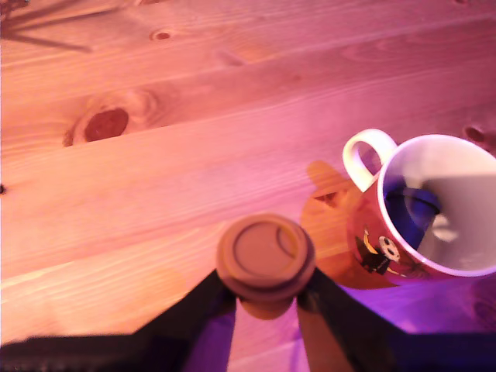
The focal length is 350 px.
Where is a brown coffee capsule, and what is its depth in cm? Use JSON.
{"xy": [266, 256], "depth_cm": 10.4}
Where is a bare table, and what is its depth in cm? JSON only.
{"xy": [194, 155], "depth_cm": 28.4}
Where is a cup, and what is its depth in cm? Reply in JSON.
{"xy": [387, 240], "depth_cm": 19.3}
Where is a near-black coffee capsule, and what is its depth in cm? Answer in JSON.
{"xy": [411, 213], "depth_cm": 23.6}
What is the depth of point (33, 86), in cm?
30.0
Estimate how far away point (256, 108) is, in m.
0.305
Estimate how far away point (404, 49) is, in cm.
34.0
